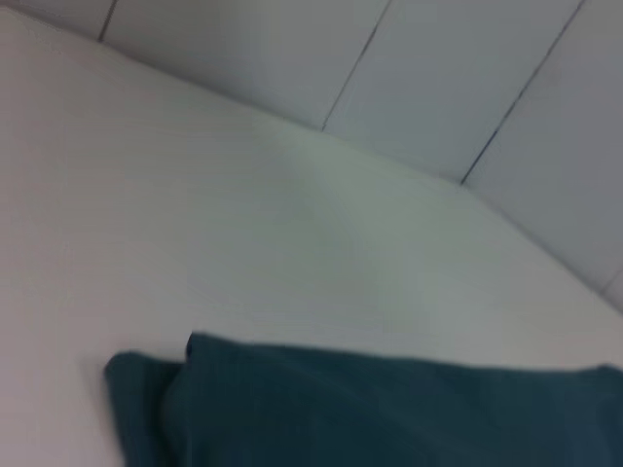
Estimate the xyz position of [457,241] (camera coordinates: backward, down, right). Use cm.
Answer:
(-87.4, 0.6, 22.4)

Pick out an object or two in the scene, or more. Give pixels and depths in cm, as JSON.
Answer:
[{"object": "pale tiled wall", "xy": [438, 79], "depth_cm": 112.1}]

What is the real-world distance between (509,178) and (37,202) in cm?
99.7

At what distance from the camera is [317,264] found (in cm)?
56.3

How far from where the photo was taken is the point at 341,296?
1.726ft

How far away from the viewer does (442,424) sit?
422 millimetres

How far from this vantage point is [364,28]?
1.002 metres

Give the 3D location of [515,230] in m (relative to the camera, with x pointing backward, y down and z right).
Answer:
(-1.149, -0.015, 0.405)

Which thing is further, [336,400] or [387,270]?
[387,270]

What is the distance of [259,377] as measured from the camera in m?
0.370

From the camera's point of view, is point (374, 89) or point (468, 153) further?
point (468, 153)

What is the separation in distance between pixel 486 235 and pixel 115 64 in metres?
0.632

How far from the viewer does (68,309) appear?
0.344m

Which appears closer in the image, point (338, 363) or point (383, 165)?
point (338, 363)

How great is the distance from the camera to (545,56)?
1.200m

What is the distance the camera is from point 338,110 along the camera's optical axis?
3.491ft

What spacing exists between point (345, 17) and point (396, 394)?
2.381 feet
